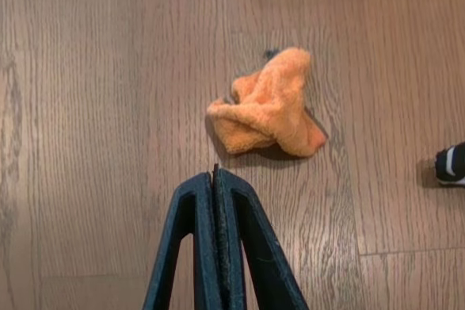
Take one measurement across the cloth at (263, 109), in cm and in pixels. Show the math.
Actual size: about 11.4 cm
Endpoints: (208, 120), (305, 101)
Size in pixels = sqrt((305 - 208)^2 + (120 - 101)^2) = 99 px
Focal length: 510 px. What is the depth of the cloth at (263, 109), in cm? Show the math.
Distance from the camera = focal length * actual size / size in pixels = 510 * 11.4 / 99 = 58.7 cm
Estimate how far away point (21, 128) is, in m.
0.641
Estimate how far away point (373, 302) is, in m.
0.586
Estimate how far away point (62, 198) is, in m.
0.623
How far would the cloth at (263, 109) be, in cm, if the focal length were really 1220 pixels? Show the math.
Distance from the camera = focal length * actual size / size in pixels = 1220 * 11.4 / 99 = 140.5 cm
